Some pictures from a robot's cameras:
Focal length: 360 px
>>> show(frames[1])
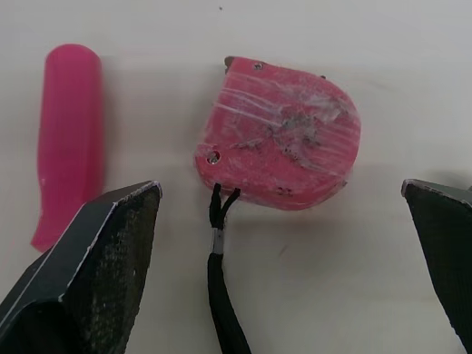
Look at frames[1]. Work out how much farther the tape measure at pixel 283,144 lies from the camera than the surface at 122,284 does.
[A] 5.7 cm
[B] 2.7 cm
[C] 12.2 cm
A
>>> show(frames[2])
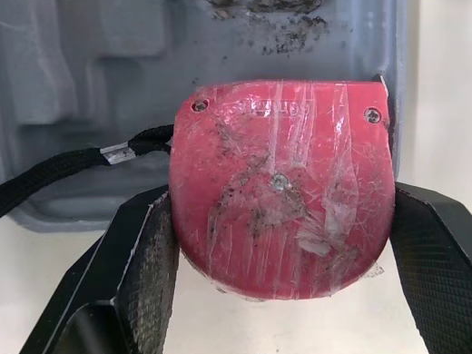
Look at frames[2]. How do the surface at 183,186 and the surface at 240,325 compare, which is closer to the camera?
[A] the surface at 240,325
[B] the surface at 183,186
B
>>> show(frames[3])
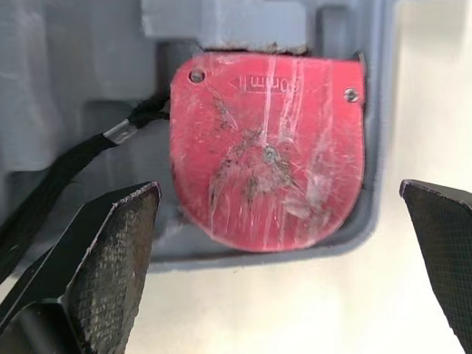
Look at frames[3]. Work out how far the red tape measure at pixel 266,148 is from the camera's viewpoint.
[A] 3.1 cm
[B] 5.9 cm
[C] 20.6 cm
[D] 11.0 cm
D
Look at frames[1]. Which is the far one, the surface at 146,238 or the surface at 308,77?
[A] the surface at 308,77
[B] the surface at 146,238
A
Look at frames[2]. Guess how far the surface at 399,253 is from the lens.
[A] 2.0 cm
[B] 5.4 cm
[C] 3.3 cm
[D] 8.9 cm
D
